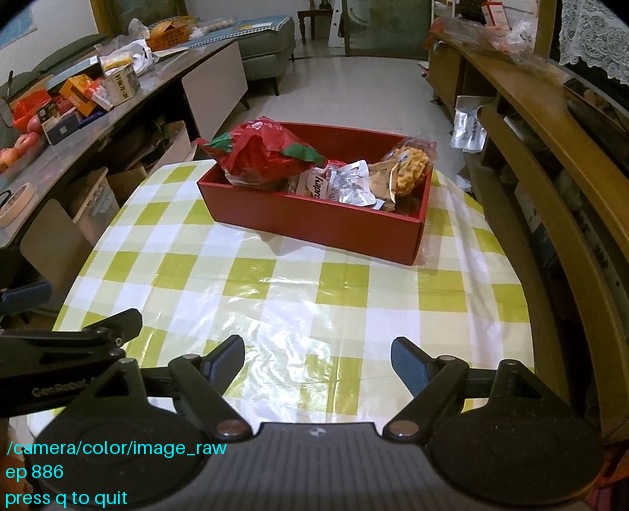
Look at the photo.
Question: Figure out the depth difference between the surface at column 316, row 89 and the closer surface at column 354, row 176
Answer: Around 1005 mm, I think.

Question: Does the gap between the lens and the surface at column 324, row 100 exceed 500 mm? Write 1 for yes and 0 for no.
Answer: 1

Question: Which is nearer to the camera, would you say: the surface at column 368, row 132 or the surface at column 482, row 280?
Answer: The surface at column 482, row 280 is nearer.

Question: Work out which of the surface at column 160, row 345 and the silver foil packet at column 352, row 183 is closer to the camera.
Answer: The surface at column 160, row 345 sits closer.

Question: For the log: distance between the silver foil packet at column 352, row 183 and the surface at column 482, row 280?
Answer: Approximately 204 mm.

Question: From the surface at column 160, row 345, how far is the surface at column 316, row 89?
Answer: Approximately 1529 mm.

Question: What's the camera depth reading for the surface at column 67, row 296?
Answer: 345 mm or so.

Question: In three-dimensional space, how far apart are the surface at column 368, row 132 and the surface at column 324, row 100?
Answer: Looks like 1063 mm.

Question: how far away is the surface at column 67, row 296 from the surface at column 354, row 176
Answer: ~482 mm

